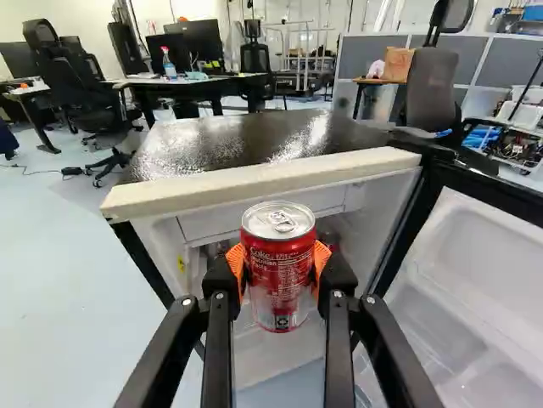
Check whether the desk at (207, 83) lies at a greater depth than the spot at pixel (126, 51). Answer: No.
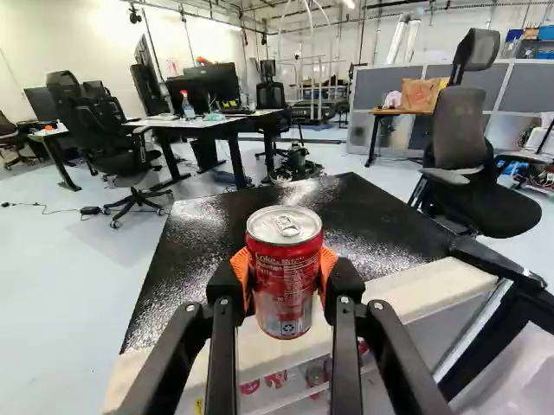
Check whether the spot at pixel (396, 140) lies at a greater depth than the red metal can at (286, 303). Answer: Yes.
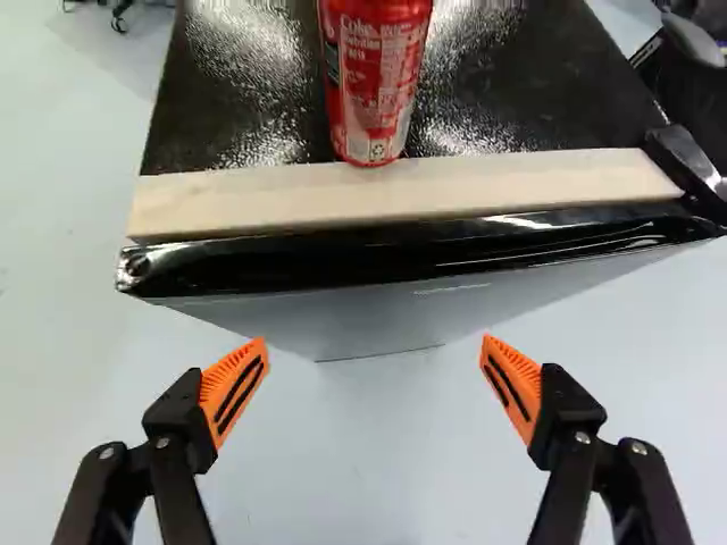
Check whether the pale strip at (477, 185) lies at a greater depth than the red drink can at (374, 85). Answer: Yes.
